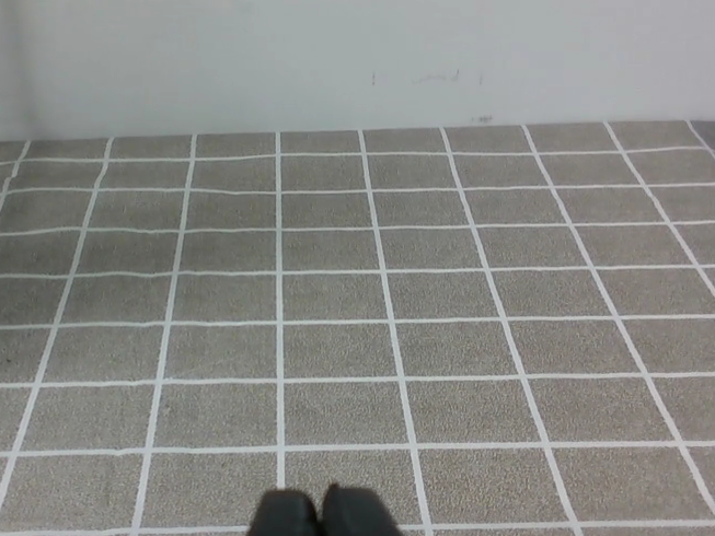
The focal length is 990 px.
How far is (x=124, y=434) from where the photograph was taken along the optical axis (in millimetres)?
358

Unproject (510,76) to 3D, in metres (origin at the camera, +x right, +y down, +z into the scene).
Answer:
(0.086, -0.108, 0.573)

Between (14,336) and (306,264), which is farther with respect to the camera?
(306,264)

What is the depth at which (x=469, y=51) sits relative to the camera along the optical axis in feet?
1.849

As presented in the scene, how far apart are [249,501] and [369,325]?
11.3 cm

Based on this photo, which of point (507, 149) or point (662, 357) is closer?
point (662, 357)

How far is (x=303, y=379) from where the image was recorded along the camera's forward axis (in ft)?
1.278

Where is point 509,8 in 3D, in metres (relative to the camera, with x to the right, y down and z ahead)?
(0.082, -0.140, 0.552)

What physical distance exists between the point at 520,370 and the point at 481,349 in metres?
0.019

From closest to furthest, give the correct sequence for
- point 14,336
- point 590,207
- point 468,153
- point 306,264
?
point 14,336
point 306,264
point 590,207
point 468,153

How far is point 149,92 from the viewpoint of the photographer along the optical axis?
56.4 cm

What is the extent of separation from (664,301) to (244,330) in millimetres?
183

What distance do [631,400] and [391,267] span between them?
0.126 metres

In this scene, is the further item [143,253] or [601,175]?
[601,175]

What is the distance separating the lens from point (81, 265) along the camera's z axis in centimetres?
45.5

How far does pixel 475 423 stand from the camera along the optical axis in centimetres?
37.0

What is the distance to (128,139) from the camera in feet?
1.864

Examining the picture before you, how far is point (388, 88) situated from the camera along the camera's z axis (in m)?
0.572

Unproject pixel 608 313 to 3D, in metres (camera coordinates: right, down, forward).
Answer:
(0.107, 0.020, 0.435)

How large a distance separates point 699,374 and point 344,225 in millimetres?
179

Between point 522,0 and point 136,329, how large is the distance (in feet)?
0.930

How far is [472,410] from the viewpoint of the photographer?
0.377 metres

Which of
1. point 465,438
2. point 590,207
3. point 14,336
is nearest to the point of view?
point 465,438
